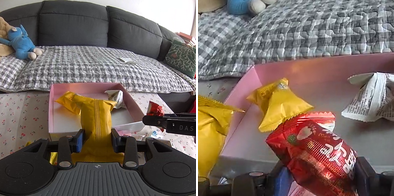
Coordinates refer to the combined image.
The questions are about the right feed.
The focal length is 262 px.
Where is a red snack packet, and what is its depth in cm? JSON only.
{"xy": [321, 151], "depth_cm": 12.4}
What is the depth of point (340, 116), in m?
0.341
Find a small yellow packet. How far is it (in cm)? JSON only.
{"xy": [277, 104], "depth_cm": 31.9}
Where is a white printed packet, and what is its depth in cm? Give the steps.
Position in the image: (374, 100)
Endpoints: (372, 121), (373, 73)
Apparent size = sqrt((373 - 372)^2 + (121 - 73)^2) = 48 px
Real size: about 5.7 cm
Distance = focal length * real size / apparent size = 262 * 5.7 / 48 = 31.1 cm
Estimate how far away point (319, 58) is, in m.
0.385
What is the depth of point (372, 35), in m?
0.392
